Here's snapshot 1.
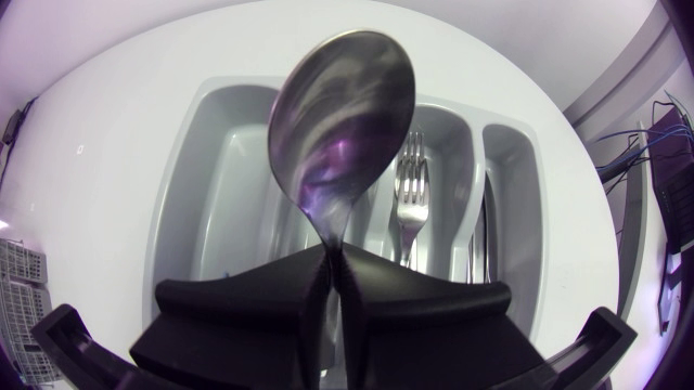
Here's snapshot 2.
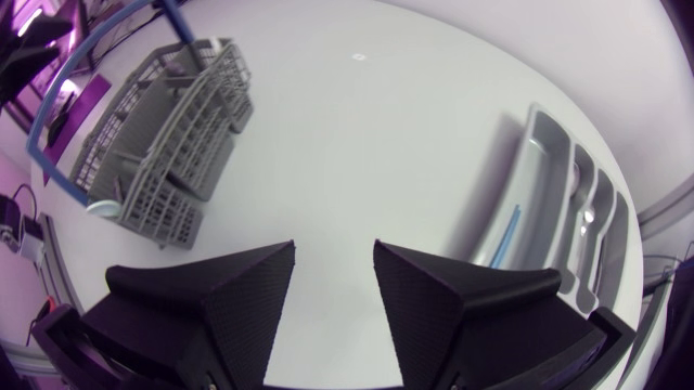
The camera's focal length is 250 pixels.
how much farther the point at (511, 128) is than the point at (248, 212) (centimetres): 4.8
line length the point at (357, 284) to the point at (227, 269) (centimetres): 17.8
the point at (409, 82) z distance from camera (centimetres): 34.4
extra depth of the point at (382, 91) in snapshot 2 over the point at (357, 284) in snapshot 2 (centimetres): 11.0
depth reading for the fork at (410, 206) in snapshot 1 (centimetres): 16.9
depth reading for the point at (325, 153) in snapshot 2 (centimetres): 29.0
